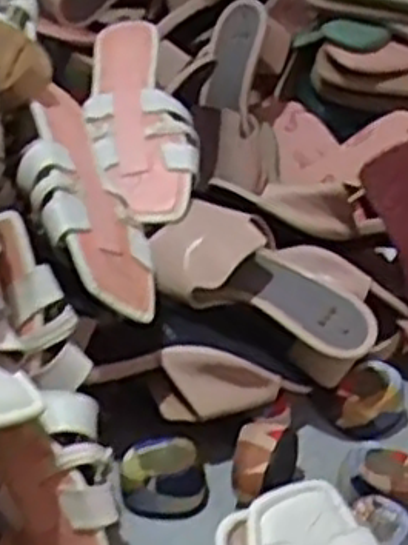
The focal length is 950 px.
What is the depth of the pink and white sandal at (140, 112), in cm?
79.7
